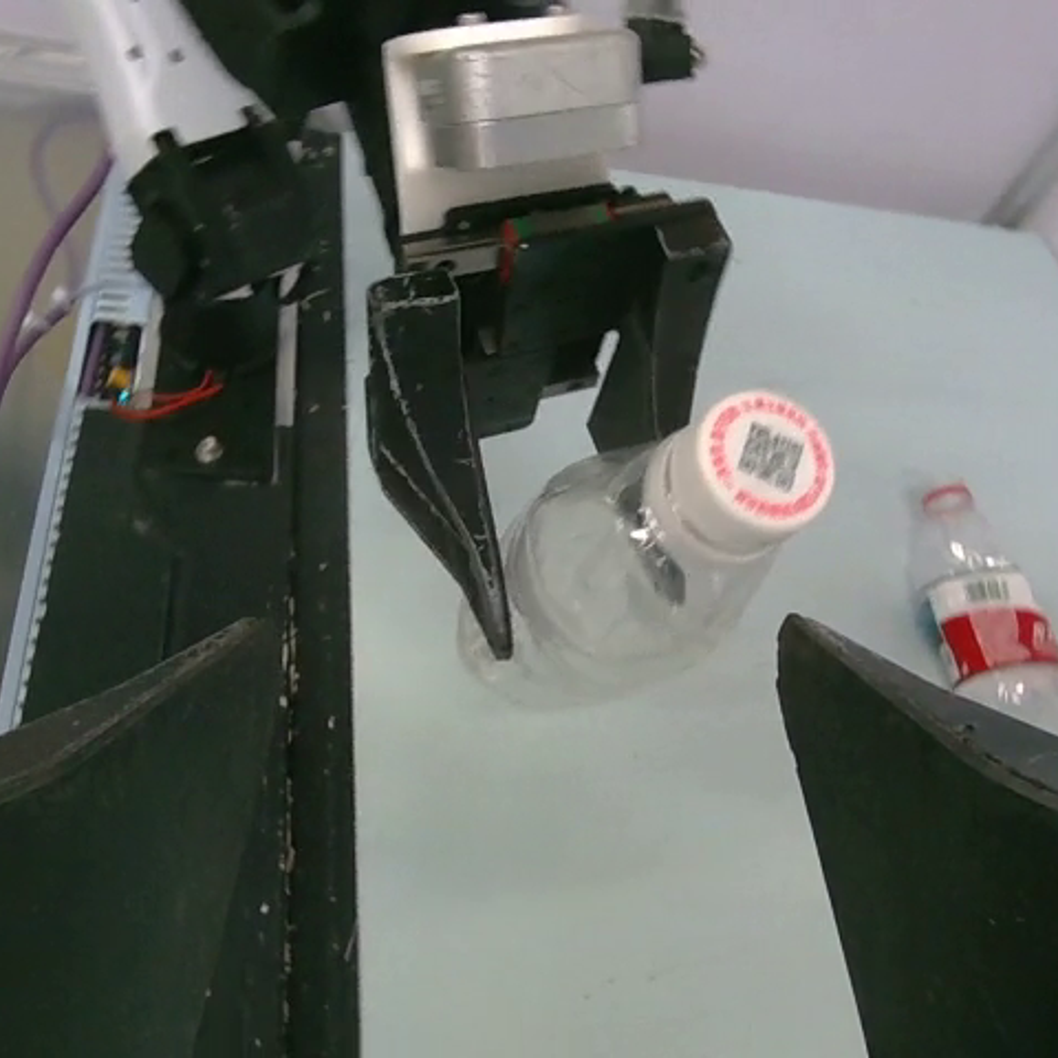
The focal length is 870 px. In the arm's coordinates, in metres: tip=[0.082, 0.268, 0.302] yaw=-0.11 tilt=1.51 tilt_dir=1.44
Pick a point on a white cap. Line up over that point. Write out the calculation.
White cap: at (746, 474)
Where the gripper would land: (363, 946)
Offset right in the image: about 0.035 m
Offset up in the image: about 0.026 m
Image right, in the arm's axes = (cos(yaw), sin(yaw)) = (cos(-0.11), sin(-0.11)) = (0.994, -0.110)
Image up, in the arm's axes = (-sin(yaw), cos(yaw)) = (0.110, 0.994)
Move = offset right * image right + offset up * image up = 0.035 * (0.994, -0.110) + 0.026 * (0.110, 0.994) = (0.038, 0.022) m
New position = tip + move = (0.082, 0.268) + (0.038, 0.022) = (0.120, 0.290) m
Distance to move = sqrt(0.038^2 + 0.022^2) = 0.044 m
Lined up to begin with (within 0.02 m)? 0.044 >= 0.02, so no
